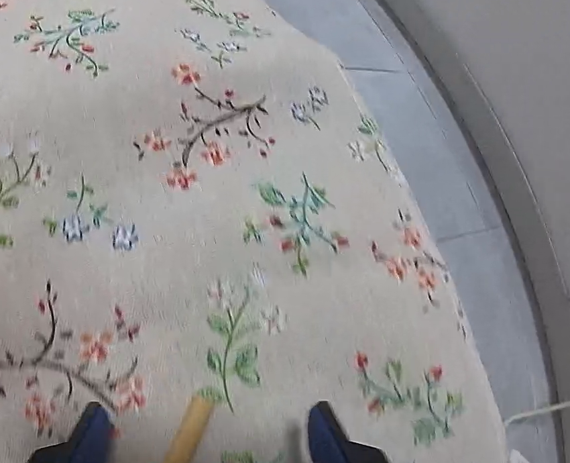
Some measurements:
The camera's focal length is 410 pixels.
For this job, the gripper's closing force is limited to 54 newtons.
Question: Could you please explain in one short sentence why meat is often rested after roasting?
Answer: Resting helps the meat keep more of its juices when it is cut.

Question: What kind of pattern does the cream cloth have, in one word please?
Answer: Floral

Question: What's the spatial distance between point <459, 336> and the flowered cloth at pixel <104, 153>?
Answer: 16.5 centimetres

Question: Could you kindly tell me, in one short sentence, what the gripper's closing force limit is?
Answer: The closing force is limited to 54 newtons.

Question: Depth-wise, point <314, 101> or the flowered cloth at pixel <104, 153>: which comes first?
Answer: The flowered cloth at pixel <104, 153>

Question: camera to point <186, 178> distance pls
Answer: 15.3 centimetres

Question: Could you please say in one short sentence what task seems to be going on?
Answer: The gripper seems to be handling or reaching for a tan, stick-like object over a cloth-covered surface.

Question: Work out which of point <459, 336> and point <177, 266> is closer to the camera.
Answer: Point <177, 266>

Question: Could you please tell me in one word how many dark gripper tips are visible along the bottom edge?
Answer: Two

